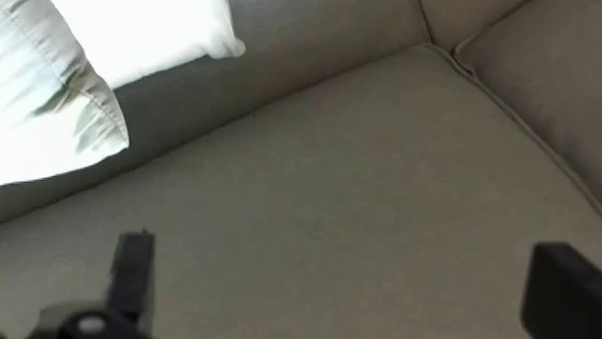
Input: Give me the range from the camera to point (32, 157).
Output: around 40.3 cm
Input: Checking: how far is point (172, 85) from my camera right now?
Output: around 68.2 cm
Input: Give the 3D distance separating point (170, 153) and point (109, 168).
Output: around 7.0 cm
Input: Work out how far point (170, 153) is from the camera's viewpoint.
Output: around 68.7 cm
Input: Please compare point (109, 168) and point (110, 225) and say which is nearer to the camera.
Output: point (110, 225)
